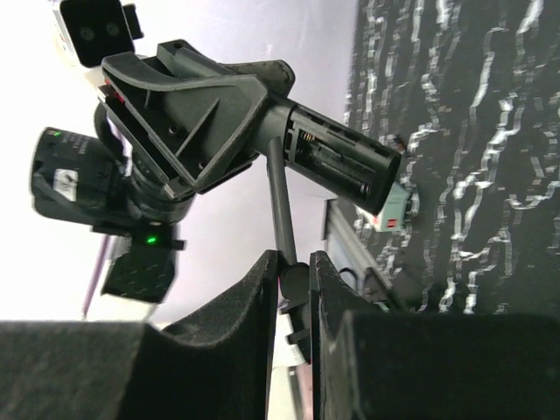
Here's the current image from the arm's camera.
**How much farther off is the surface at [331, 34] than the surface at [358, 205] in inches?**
by 17.1 inches

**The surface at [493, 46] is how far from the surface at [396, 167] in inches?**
My estimate is 8.6 inches.

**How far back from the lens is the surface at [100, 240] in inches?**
Somewhere near 29.0 inches.

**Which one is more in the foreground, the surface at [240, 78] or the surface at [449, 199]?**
The surface at [240, 78], it seems.

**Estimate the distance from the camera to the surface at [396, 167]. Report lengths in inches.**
Looks like 7.3 inches.

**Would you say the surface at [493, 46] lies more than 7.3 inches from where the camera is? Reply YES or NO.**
YES

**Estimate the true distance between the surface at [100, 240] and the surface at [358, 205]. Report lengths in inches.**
It's about 25.8 inches.

